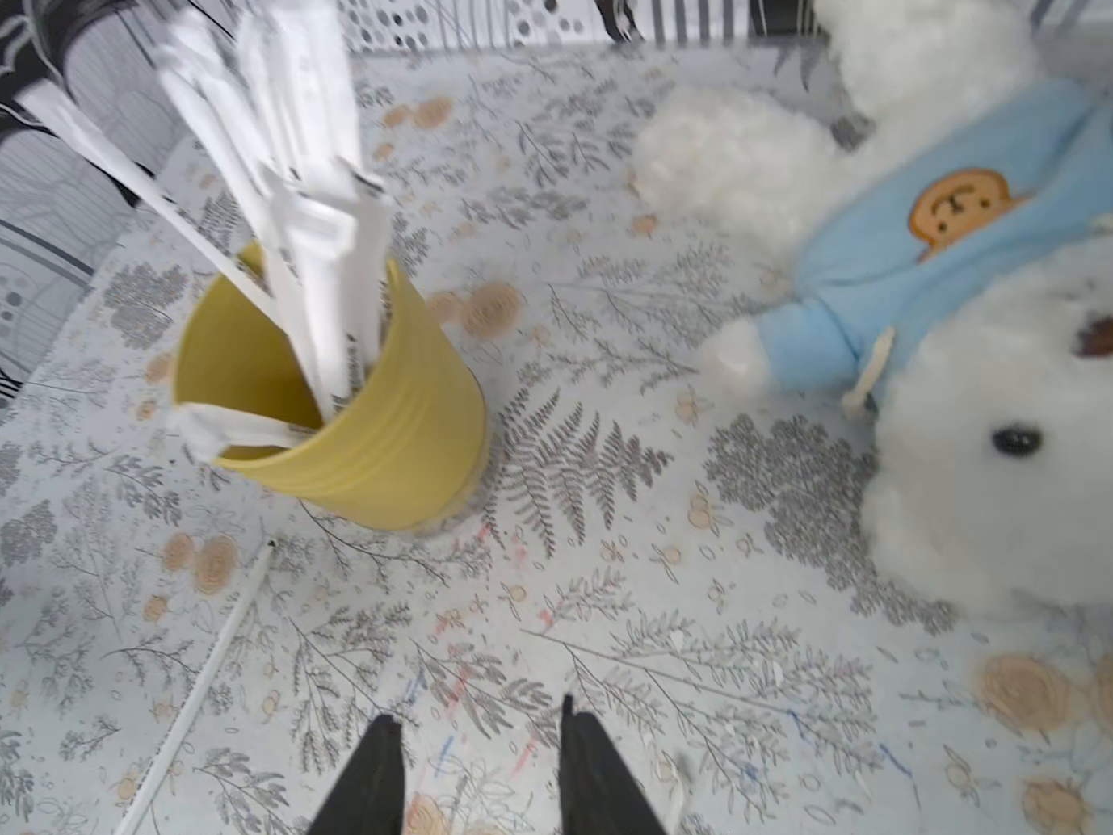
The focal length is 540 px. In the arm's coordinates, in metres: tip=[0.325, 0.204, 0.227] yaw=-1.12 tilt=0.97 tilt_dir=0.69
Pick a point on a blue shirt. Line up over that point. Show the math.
Blue shirt: at (855, 291)
Where the gripper would land: (620, 734)
Error right in the image: about 0.130 m
Error up in the image: about 0.166 m
Image right, in the arm's axes = (cos(yaw), sin(yaw)) = (cos(-1.12), sin(-1.12)) = (0.436, -0.900)
Image up, in the arm's axes = (-sin(yaw), cos(yaw)) = (0.900, 0.436)
Move = error right * image right + error up * image up = 0.130 * (0.436, -0.900) + 0.166 * (0.900, 0.436) = (0.206, -0.045) m
Target = tip + move = (0.325, 0.204) + (0.206, -0.045) = (0.531, 0.159) m
Length of the move = sqrt(0.206^2 + (-0.045)^2) = 0.211 m
Lined up to begin with (within 0.02 m)? 0.211 >= 0.02, so no
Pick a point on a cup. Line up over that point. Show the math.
Cup: at (384, 443)
Where the gripper would land: (620, 734)
Error right in the image: about -0.073 m
Error up in the image: about 0.102 m
Image right, in the arm's axes = (cos(yaw), sin(yaw)) = (cos(-1.12), sin(-1.12)) = (0.436, -0.900)
Image up, in the arm's axes = (-sin(yaw), cos(yaw)) = (0.900, 0.436)
Move = error right * image right + error up * image up = -0.073 * (0.436, -0.900) + 0.102 * (0.900, 0.436) = (0.060, 0.110) m
Target = tip + move = (0.325, 0.204) + (0.060, 0.110) = (0.385, 0.314) m
Length of the move = sqrt(0.060^2 + 0.110^2) = 0.125 m
Lined up to begin with (within 0.02 m)? 0.125 >= 0.02, so no
